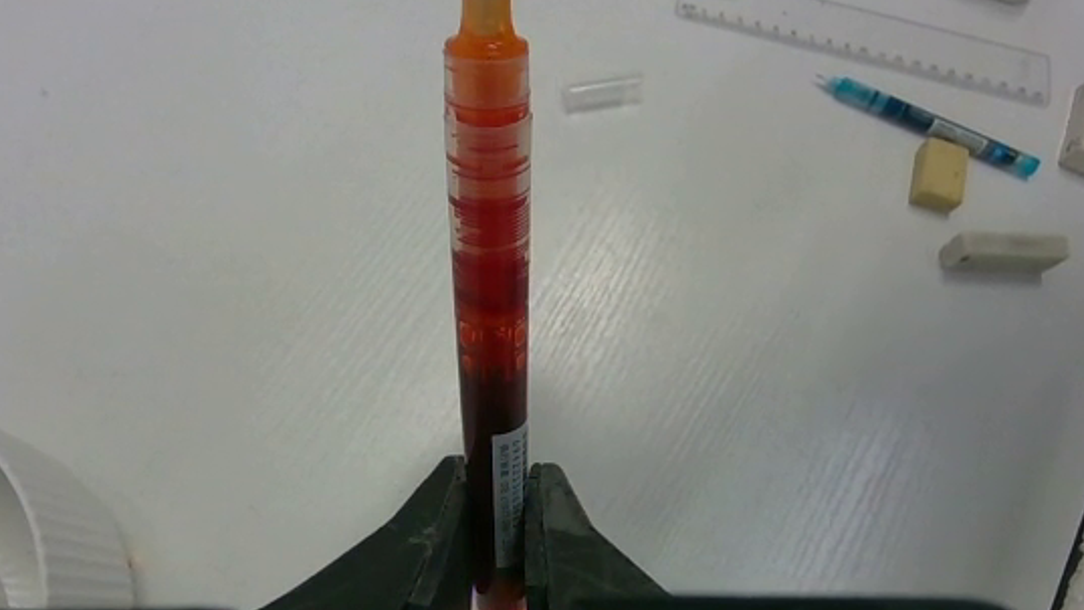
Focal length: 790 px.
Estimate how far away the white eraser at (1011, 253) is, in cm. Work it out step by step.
Physical span ≈ 6.0 cm
Opposite edges: (939, 251), (1068, 255)
Span in the image = √((1068 - 939)² + (255 - 251)²) = 129 px
Depth = focal length × physical span / span in the image = 790 × 6.0 / 129 = 36.7 cm
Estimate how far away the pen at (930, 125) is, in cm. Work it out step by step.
Physical span ≈ 12.0 cm
Opposite edges: (820, 79), (1036, 170)
Span in the image = √((1036 - 820)² + (170 - 79)²) = 234 px
Depth = focal length × physical span / span in the image = 790 × 12.0 / 234 = 40.5 cm
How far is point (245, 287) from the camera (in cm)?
34.4
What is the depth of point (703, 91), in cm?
39.8
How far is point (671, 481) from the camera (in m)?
0.339
